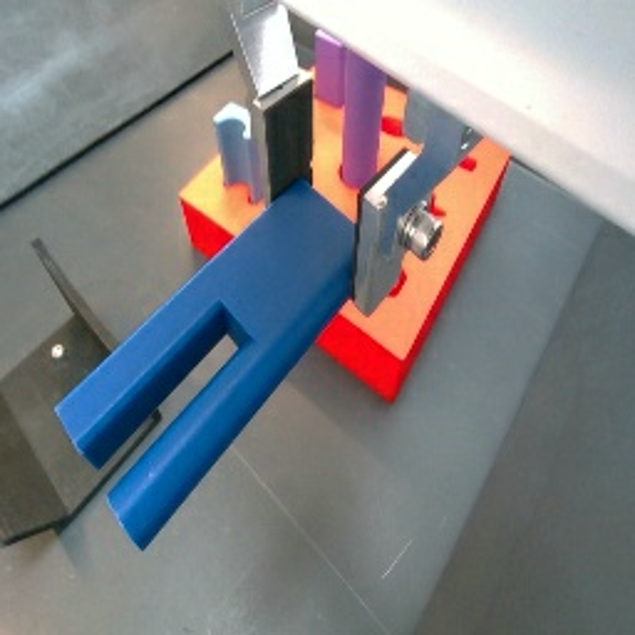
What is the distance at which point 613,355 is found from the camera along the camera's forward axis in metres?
0.272

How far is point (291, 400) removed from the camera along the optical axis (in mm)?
309

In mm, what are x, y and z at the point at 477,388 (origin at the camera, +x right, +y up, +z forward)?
(136, -43, 312)

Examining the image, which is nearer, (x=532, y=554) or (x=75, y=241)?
(x=532, y=554)

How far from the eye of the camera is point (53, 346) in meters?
0.328

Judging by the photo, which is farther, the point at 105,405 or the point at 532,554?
the point at 532,554

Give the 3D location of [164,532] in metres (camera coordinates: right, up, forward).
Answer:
(-0.100, -0.111, 0.265)

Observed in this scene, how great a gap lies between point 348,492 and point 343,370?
2.97 inches

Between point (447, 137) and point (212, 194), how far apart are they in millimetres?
283

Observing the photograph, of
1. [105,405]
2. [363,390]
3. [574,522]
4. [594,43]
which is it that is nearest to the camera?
[594,43]

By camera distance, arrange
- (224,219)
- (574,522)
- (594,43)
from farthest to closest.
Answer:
(224,219)
(574,522)
(594,43)

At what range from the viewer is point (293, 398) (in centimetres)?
31.1

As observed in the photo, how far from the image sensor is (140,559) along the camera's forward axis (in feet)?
0.844

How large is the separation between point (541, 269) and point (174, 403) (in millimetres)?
348

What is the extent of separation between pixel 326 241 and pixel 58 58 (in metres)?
0.481

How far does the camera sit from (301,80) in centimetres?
12.9

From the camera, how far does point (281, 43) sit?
0.409ft

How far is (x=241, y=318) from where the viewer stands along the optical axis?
0.389 feet

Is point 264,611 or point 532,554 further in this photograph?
point 264,611

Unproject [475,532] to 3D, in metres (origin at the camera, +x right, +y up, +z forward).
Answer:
(0.107, -0.104, 0.249)

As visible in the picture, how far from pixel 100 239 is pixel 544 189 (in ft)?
1.559

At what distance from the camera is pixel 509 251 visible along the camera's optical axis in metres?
0.379

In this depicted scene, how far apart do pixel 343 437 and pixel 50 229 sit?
1.138ft
